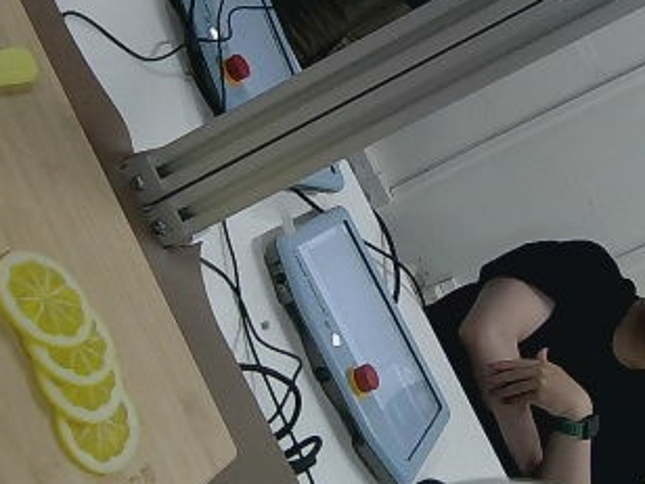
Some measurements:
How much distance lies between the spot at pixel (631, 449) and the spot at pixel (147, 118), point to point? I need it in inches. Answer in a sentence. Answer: That's roughly 42.6 inches.
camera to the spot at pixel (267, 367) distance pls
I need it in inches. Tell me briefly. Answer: Maybe 36.6 inches.
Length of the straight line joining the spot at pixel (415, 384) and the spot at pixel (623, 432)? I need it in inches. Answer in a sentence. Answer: That's roughly 25.0 inches.
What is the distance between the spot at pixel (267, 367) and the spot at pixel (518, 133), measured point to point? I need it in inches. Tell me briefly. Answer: Somewhere around 66.0 inches.
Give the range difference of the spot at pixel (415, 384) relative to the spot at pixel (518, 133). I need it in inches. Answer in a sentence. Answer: I'd say -51.2 inches.
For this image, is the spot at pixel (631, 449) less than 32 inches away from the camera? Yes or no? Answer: no
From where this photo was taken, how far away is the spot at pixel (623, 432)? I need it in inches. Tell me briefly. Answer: Roughly 64.1 inches.
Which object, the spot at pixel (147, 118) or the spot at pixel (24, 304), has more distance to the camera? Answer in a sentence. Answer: I think the spot at pixel (147, 118).
